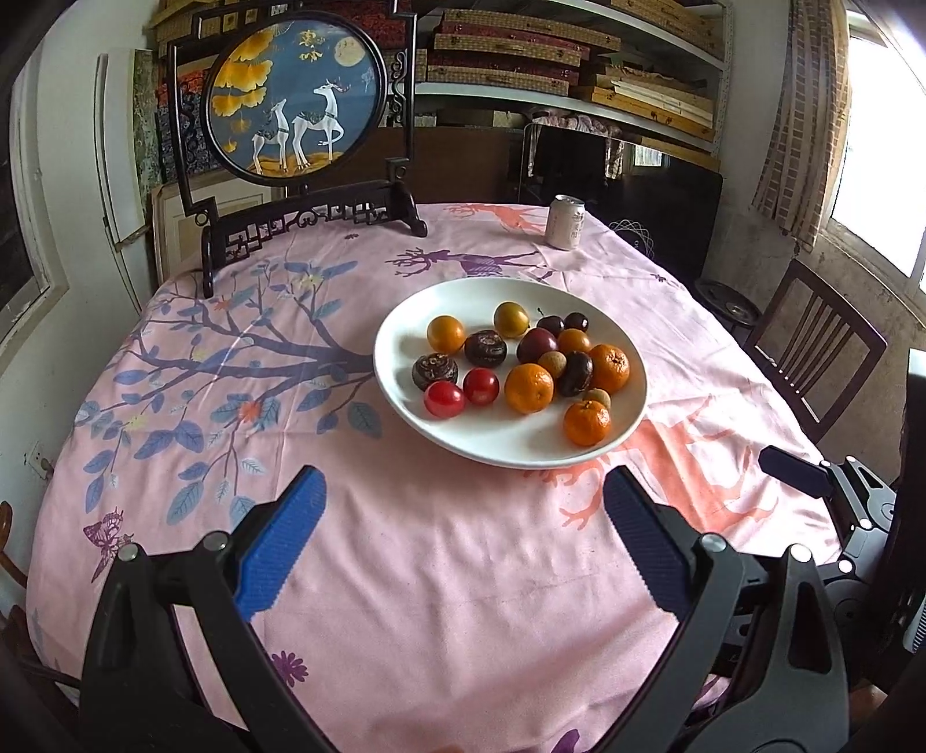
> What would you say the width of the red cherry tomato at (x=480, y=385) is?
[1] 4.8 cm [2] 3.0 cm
2
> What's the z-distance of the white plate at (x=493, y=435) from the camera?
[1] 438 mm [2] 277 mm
2
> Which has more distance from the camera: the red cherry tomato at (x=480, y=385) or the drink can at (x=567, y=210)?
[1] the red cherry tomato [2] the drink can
2
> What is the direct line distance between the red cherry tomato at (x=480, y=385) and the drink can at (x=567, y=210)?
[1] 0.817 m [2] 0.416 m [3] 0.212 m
2
